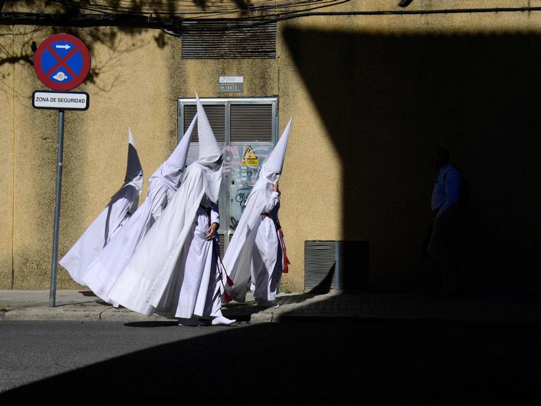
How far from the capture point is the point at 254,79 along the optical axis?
39.6ft

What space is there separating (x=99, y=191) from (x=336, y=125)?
352cm

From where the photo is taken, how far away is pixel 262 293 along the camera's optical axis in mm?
10048

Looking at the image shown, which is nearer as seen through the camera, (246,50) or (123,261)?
(123,261)

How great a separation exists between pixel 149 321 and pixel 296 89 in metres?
4.39

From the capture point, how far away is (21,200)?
1215 cm

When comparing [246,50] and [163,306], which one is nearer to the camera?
[163,306]

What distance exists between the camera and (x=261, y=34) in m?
12.1

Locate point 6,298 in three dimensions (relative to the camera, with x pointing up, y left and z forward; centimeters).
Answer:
(-124, 344, 1096)

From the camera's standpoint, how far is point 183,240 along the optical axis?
340 inches

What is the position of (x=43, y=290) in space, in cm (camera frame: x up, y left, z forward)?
(-125, 326, 1210)

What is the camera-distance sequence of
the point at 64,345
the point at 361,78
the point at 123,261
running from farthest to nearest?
the point at 361,78, the point at 123,261, the point at 64,345

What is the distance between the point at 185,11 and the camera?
40.1 feet

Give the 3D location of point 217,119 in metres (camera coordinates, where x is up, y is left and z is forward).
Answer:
(1.20, 0.76, 12.16)

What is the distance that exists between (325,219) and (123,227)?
122 inches

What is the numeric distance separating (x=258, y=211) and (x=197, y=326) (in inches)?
78.8

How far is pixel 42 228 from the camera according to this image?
12.2 meters

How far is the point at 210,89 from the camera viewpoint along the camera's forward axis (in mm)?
12138

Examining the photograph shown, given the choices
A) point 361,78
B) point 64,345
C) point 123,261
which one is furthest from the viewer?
point 361,78

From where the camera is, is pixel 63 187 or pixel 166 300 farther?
pixel 63 187

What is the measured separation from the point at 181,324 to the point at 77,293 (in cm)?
333

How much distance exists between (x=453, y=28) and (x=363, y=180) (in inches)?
96.1

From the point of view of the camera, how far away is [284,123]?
39.5 ft
